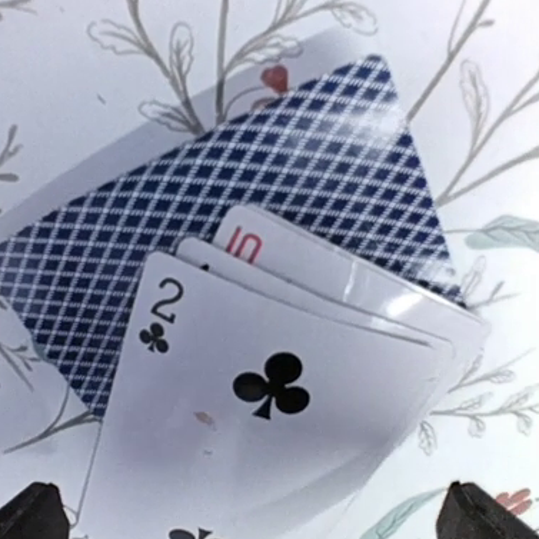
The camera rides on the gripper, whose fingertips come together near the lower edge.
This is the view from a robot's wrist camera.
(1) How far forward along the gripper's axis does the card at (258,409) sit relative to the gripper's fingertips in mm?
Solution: 14 mm
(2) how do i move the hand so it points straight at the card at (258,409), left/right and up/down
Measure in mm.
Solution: Right: 1 mm / up: 18 mm
